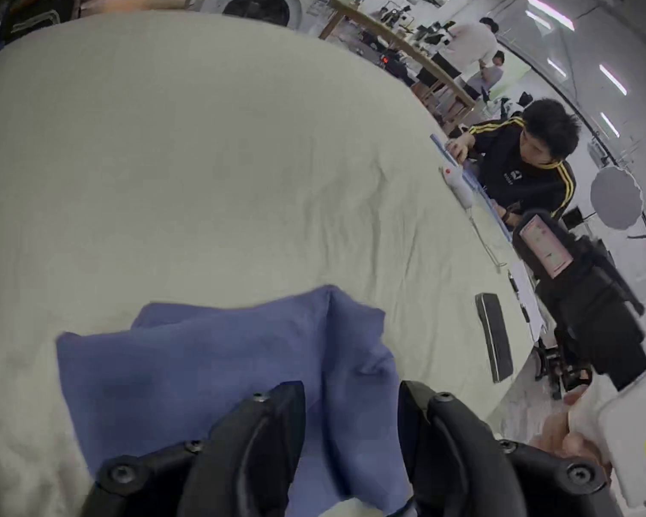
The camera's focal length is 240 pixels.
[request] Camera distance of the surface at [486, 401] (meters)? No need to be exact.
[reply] Roughly 0.27 meters.
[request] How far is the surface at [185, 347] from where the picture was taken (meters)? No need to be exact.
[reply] The camera is 0.15 meters from the surface at [185, 347].
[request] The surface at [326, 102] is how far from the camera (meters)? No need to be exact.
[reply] Roughly 0.42 meters from the viewpoint.
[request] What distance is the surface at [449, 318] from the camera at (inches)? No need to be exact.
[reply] About 12 inches.
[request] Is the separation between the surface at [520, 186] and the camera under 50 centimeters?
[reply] nope
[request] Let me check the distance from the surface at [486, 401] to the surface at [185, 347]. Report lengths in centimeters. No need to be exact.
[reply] Roughly 40 centimeters in a straight line.
